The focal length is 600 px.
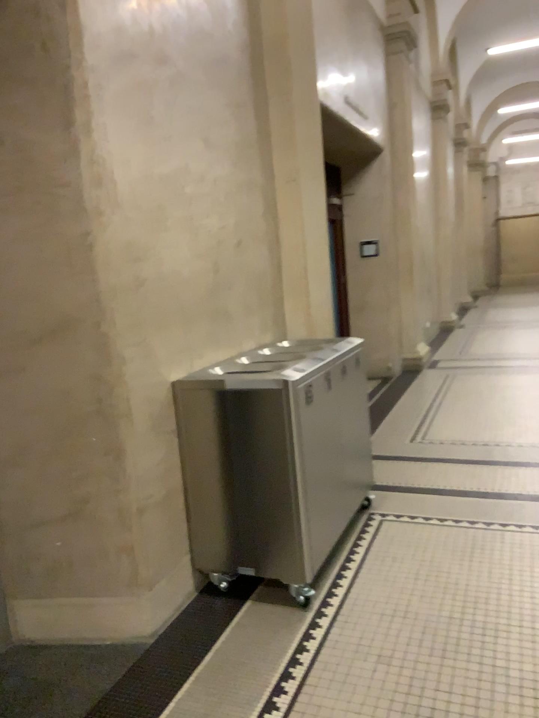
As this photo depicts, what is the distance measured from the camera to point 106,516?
2.41m

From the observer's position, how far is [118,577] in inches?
96.5

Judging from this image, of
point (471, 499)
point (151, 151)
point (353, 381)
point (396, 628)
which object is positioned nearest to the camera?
point (396, 628)

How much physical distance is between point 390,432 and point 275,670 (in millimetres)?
2959

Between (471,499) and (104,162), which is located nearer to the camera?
(104,162)

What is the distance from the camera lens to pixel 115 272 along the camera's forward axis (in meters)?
2.32

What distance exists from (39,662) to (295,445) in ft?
4.35

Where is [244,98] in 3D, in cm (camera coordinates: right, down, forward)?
(-15, -149, 347)

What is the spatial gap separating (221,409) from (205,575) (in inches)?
32.8

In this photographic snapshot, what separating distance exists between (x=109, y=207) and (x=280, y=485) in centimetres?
131

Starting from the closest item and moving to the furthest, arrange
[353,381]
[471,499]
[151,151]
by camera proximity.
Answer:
[151,151] < [353,381] < [471,499]

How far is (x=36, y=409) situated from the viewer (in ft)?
7.76

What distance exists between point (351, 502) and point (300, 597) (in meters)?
0.72

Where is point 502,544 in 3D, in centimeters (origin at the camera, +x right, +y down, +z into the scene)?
(115, 93, 299)

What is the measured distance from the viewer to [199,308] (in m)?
2.93

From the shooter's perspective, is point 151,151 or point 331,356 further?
point 331,356

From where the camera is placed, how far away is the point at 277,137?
376 cm

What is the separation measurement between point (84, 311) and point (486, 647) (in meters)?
1.95

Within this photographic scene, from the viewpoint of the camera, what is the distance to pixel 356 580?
2.75 metres

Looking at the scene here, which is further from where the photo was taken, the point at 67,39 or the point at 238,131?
the point at 238,131

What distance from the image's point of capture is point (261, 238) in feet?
12.0

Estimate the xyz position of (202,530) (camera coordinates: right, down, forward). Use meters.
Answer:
(-0.32, 0.81, 2.80)

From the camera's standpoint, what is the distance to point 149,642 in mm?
2434
